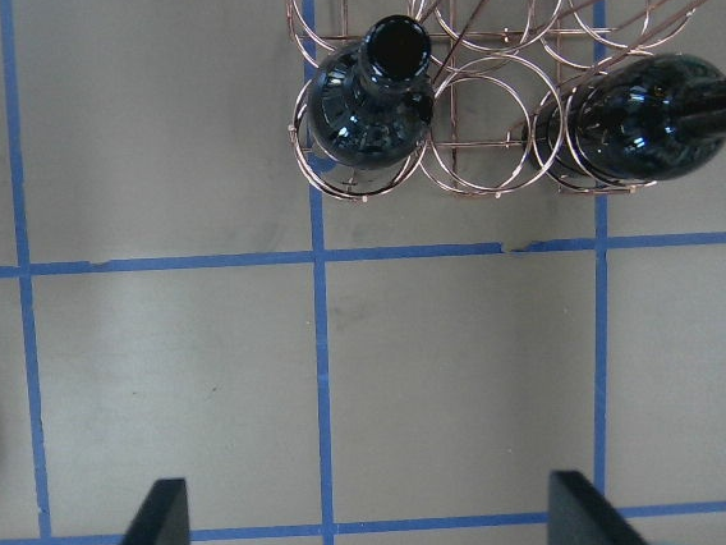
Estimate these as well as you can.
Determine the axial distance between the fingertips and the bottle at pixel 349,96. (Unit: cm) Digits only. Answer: 15.5
